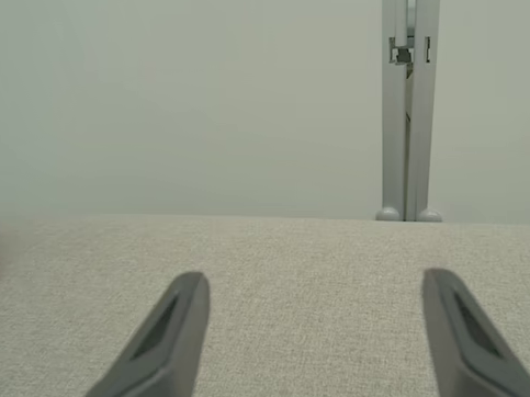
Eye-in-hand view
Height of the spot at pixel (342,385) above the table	0.00 m
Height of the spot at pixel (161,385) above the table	0.17 m
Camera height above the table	0.22 m
